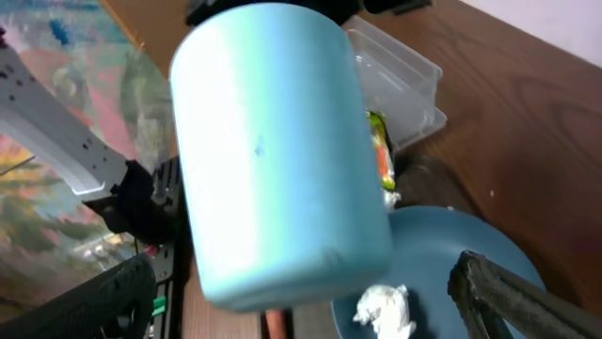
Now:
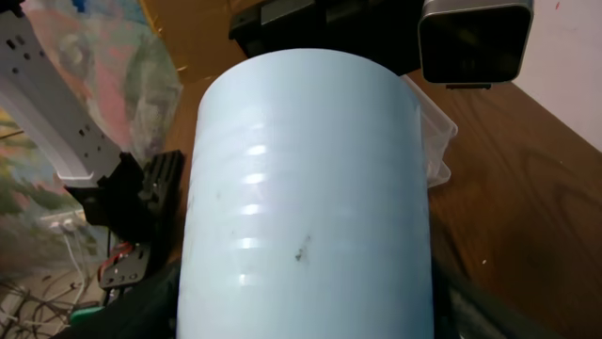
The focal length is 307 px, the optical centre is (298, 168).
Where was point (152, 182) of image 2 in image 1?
[164, 187]
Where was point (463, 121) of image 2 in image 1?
[451, 65]
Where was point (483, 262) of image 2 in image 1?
[491, 193]
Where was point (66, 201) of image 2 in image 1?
[92, 228]
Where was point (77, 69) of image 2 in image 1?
[74, 100]
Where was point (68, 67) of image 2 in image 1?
[65, 100]
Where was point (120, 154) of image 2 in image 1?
[126, 162]
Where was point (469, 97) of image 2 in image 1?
[454, 41]
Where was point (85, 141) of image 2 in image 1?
[90, 154]
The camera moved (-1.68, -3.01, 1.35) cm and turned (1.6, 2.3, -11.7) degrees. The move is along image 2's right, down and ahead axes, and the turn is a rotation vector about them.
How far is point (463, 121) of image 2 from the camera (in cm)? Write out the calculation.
In image 1: (451, 65)
Lens distortion: small
With the camera's turn undone = (451, 65) rotated by (-1.6, -2.3, 11.7) degrees = (451, 107)
Parallax in y = 107 - 121 = -14 px
Pixels from centre = 107 - 168 = -61 px
Depth = (focal length · move down - pixels from centre · move ahead) / parallax = (307 · (-3.01) - (-61) · 1.35) / (-14) = (-924.07 - (-82.35)) / (-14) = -841.72 / (-14) = 60.1 cm
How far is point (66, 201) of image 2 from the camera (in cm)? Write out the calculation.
In image 1: (92, 228)
Lens distortion: small
With the camera's turn undone = (92, 228) rotated by (-1.6, -2.3, 11.7) degrees = (64, 193)
Parallax in y = 193 - 201 = -8 px, too small to triangulate
Depth ≈ 128.9 cm
